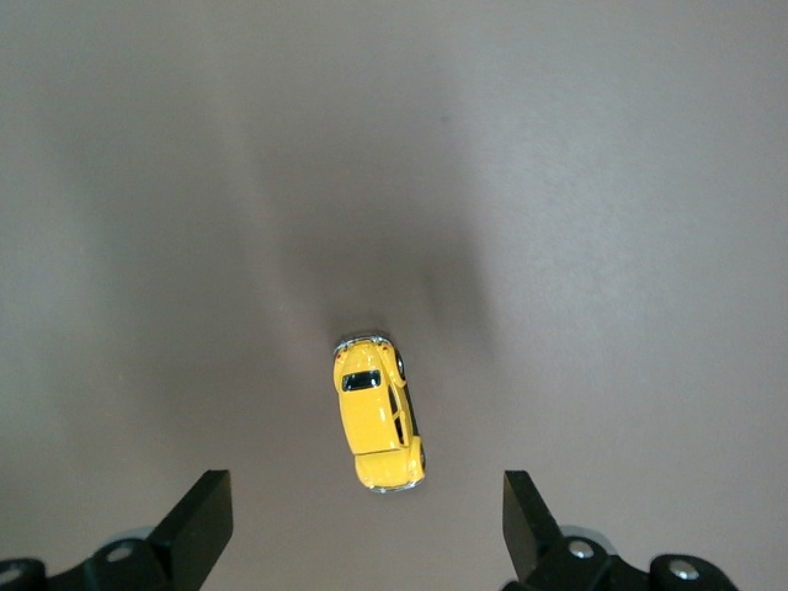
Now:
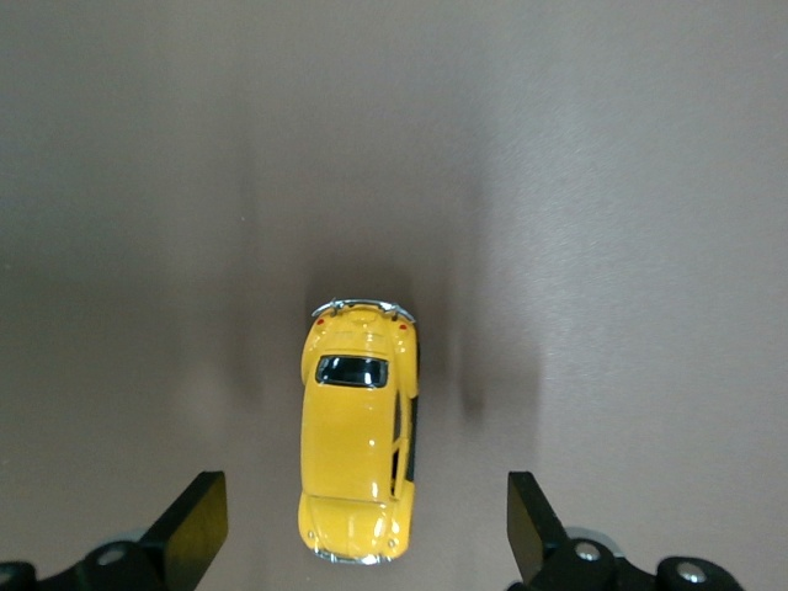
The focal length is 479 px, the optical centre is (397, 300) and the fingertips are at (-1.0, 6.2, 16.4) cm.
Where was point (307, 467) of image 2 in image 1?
[351, 439]
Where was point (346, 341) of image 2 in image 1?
[355, 364]
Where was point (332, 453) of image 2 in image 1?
[362, 429]
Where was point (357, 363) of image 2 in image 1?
[365, 375]
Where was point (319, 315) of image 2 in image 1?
[337, 353]
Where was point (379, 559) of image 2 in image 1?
[410, 485]
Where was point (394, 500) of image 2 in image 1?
[406, 447]
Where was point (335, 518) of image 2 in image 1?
[376, 466]
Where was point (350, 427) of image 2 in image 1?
[369, 412]
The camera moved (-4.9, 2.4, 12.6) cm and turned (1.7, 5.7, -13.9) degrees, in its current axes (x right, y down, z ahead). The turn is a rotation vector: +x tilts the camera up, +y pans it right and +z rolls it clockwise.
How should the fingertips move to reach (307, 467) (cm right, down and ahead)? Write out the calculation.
Same point in image 1: (351, 439)
Lens distortion: small
Without the rotation = (351, 439) rotated by (-1.7, -5.7, 13.9) degrees = (267, 436)
Parallax in x = 267 − 307 = -40 px
Pixels from centre = 267 − 397 = -130 px
Depth = (focal length × move right − pixels from centre × move ahead) / parallax = (479 × (-4.9) − (-130) × 12.6) / (-40) = (-2347.1 − (-1638)) / (-40) = -709.1 / (-40) = 17.7 cm
Right of the camera = (x − centre x) × depth / focal length = (307 − 397) × 17.7 / 479 = -3.3 cm
Down from the camera = (y − centre y) × depth / focal length = (467 − 300) × 17.7 / 479 = 6.2 cm
Offset = (right, down, depth) − fingertips = (-3.3, 6.2, 17.7) − (-1.0, 6.2, 16.4) = (-2.3, 0.0, 1.3) cm
Would the fingertips close on that exact spot? maybe
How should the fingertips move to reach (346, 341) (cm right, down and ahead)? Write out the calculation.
Same point in image 1: (355, 364)
Lens distortion: small
Without the rotation = (355, 364) rotated by (-1.7, -5.7, 13.9) degrees = (290, 361)
Parallax in x = 290 − 346 = -56 px
Pixels from centre = 290 − 397 = -107 px
Depth = (focal length × move right − pixels from centre × move ahead) / parallax = (479 × (-4.9) − (-107) × 12.6) / (-56) = (-2347.1 − (-1348.2)) / (-56) = -998.9 / (-56) = 17.8 cm
Right of the camera = (x − centre x) × depth / focal length = (346 − 397) × 17.8 / 479 = -1.9 cm
Down from the camera = (y − centre y) × depth / focal length = (341 − 300) × 17.8 / 479 = 1.5 cm
Offset = (right, down, depth) − fingertips = (-1.9, 1.5, 17.8) − (-1.0, 6.2, 16.4) = (-0.9, -4.7, 1.4) cm
Would the fingertips close on that exact spot? no
